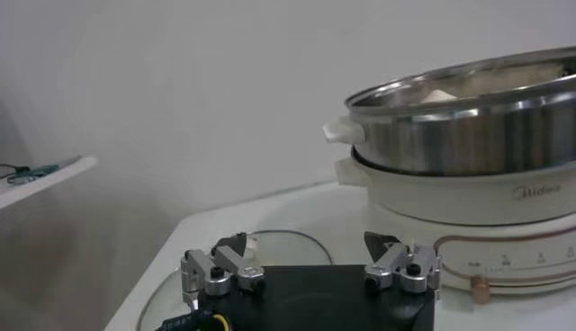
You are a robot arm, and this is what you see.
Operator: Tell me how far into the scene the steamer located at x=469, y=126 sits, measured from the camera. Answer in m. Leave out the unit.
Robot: 0.257
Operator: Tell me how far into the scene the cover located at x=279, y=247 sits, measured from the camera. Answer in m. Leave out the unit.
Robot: 0.506
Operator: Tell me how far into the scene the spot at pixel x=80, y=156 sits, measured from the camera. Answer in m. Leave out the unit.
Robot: 0.610
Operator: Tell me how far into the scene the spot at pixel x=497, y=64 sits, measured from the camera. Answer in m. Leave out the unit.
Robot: 0.446
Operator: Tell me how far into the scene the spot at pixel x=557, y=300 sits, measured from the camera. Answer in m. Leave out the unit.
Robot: 0.297
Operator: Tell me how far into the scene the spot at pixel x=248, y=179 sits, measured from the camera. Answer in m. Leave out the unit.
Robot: 0.730
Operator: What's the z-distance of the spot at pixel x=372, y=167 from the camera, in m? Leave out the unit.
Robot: 0.349
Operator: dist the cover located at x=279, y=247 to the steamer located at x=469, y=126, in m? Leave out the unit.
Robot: 0.350
